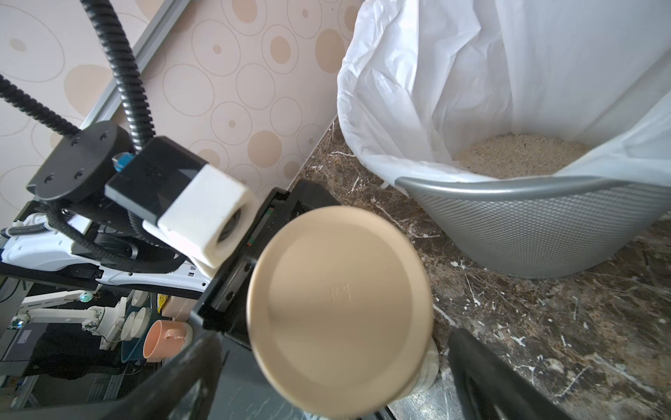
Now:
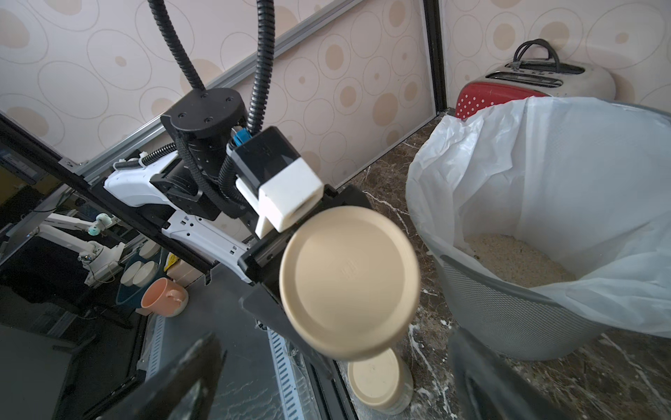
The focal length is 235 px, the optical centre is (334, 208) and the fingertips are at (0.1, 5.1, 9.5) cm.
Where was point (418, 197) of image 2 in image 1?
[359, 115]
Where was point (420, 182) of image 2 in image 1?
[357, 96]
